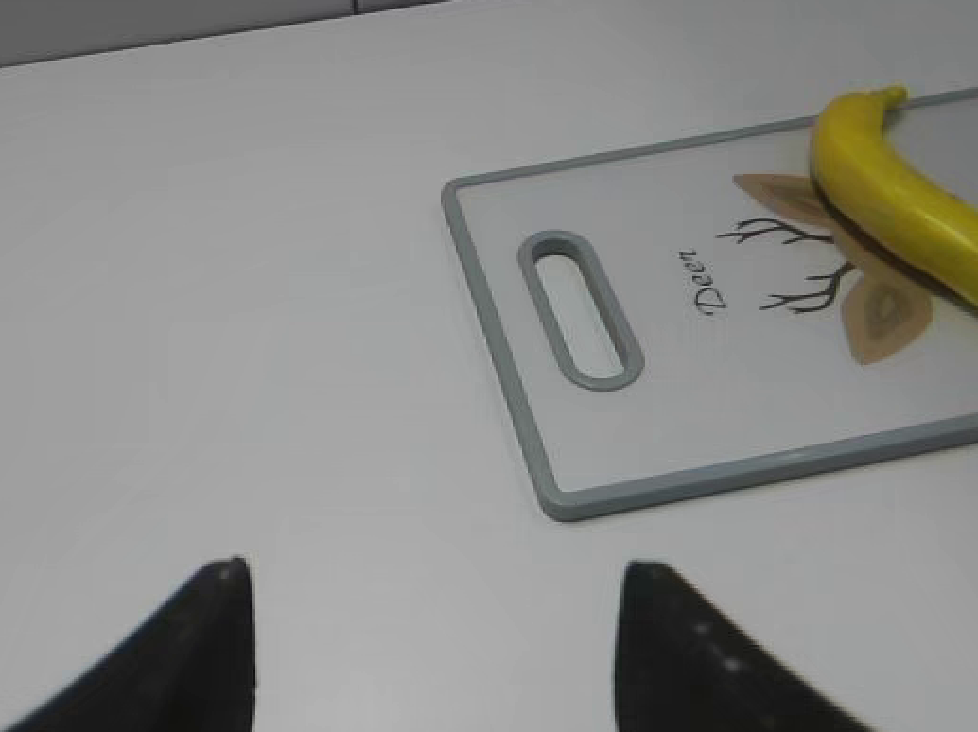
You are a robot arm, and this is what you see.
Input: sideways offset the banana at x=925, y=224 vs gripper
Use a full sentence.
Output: The left-right offset of the banana at x=925, y=224 with respect to the end effector is 237mm to the right.
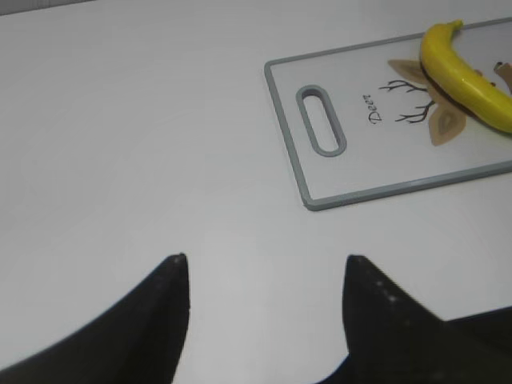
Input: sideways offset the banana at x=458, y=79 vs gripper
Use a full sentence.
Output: The left-right offset of the banana at x=458, y=79 with respect to the end effector is 225mm to the right.
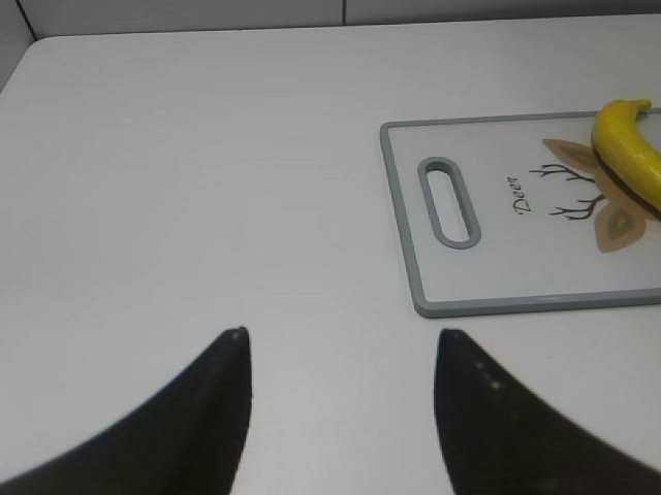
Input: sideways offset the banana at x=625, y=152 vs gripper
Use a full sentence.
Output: The left-right offset of the banana at x=625, y=152 with respect to the end effector is 253mm to the right.
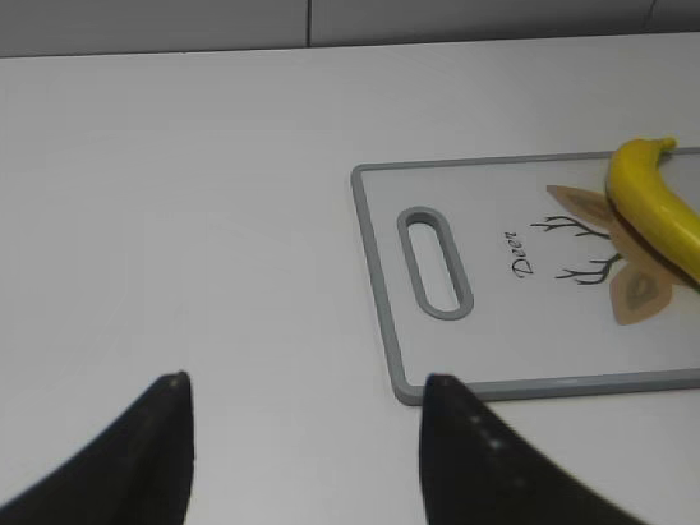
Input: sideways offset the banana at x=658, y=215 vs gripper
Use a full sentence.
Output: The left-right offset of the banana at x=658, y=215 with respect to the end effector is 258mm to the right.
